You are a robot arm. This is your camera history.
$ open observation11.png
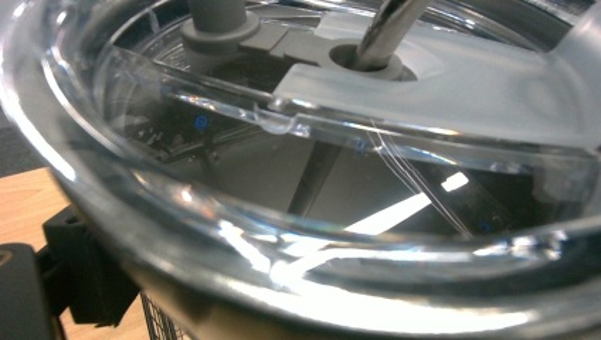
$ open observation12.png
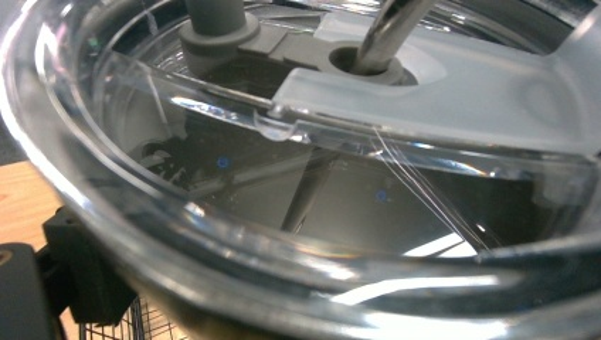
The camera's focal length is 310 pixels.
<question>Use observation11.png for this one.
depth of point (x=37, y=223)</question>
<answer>0.325m</answer>
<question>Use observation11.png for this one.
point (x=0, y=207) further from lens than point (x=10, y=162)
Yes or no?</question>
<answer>no</answer>
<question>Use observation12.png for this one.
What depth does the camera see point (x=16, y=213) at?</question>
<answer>0.268m</answer>
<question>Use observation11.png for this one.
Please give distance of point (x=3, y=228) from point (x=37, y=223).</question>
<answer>0.029m</answer>
